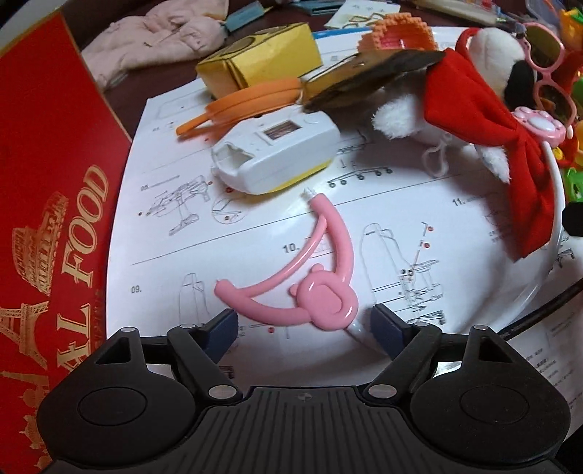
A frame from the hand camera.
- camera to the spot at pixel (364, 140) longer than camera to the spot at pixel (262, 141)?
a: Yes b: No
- a
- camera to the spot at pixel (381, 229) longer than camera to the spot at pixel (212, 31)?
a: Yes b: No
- b
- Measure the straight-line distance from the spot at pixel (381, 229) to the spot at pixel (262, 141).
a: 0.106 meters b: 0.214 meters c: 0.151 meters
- a
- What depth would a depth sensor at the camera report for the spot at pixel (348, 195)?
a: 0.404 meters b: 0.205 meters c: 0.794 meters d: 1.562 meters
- b
